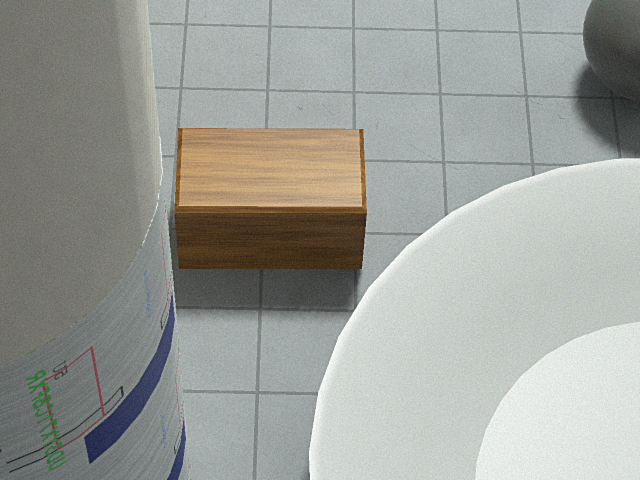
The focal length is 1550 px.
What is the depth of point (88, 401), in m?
0.275
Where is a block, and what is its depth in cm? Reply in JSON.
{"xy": [270, 198], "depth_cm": 42.6}
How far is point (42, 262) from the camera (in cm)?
23.5
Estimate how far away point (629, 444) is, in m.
0.414
